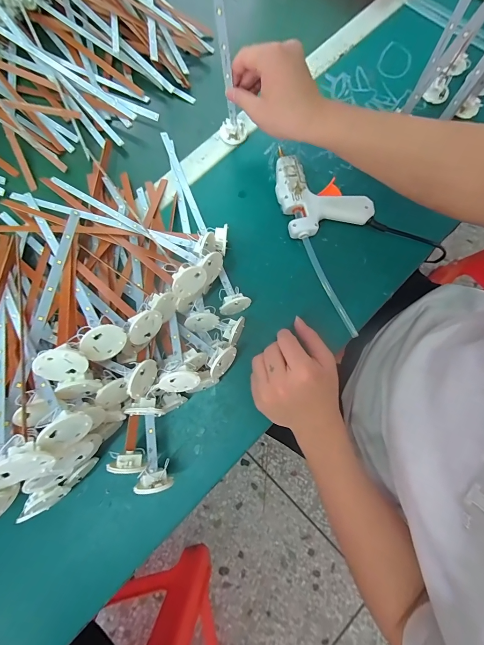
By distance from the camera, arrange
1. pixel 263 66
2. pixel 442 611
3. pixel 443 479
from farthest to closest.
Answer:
pixel 263 66 > pixel 443 479 > pixel 442 611

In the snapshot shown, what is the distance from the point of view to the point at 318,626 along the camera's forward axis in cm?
97.2

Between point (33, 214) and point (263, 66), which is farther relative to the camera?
point (33, 214)

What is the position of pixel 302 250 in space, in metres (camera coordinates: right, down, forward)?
(0.080, -0.095, 0.392)

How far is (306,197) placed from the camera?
14.99 inches

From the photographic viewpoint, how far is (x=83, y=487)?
33.1cm

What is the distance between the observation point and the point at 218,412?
0.350 m

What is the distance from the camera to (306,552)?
3.308 ft

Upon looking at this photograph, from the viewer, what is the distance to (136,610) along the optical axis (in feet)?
3.270

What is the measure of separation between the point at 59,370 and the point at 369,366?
397mm

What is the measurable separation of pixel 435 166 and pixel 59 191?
18.17 inches

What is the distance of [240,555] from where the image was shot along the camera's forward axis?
0.996 meters

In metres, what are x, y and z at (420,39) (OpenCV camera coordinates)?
(0.286, -0.455, 0.477)

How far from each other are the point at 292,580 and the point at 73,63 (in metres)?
1.440

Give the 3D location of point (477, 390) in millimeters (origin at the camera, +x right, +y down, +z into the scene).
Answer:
(205, 59, 259)

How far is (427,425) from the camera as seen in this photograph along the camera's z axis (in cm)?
30.1

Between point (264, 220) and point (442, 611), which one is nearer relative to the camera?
point (442, 611)

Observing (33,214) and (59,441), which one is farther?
(33,214)

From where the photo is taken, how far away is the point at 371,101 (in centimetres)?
44.8

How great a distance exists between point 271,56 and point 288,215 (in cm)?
16.3

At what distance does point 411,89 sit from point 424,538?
58.1 cm

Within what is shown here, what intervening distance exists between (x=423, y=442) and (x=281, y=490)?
0.874 meters

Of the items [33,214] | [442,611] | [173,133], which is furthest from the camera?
[173,133]
